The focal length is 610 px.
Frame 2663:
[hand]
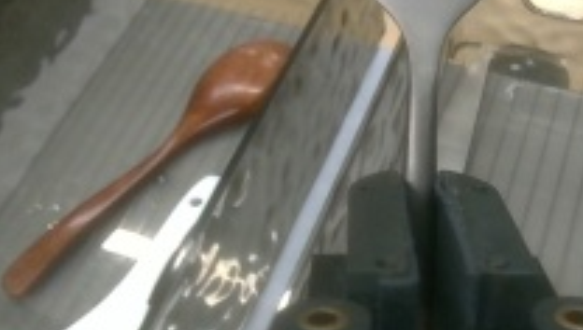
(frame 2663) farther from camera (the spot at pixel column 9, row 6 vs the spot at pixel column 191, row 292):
spot at pixel column 9, row 6
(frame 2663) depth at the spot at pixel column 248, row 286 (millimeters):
253
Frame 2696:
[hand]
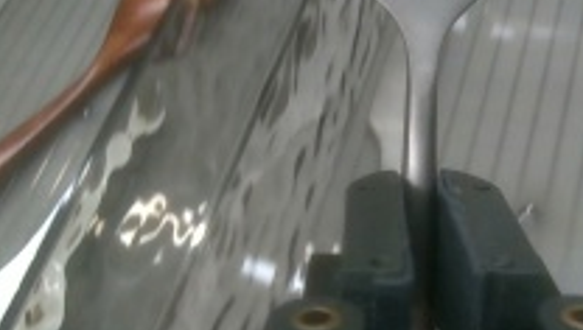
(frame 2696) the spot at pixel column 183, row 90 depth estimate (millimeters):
201
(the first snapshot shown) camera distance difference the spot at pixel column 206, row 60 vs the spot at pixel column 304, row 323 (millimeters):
277
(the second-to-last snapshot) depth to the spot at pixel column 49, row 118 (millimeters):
338
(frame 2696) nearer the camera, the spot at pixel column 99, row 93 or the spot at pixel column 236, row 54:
spot at pixel column 236, row 54
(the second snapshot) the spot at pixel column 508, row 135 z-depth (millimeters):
223
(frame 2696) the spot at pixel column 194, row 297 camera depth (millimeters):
223
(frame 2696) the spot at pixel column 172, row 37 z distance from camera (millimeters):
190
